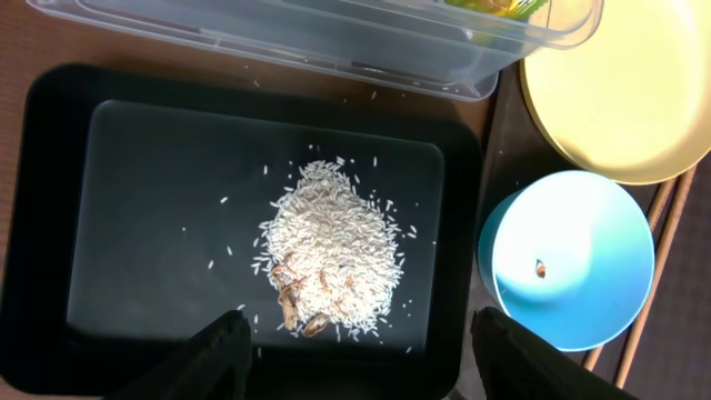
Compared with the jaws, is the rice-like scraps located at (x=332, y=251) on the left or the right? left
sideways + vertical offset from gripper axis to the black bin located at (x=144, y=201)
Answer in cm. left: 14.3 centimetres, then down: 3.5 centimetres
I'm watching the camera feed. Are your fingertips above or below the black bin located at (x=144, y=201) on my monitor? below
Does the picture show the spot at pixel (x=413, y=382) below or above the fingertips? below
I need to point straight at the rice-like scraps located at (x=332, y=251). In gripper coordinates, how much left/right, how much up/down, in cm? left: 1.7 centimetres, then down: 7.2 centimetres
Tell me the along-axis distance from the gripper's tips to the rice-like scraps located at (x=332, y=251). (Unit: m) 0.142 metres
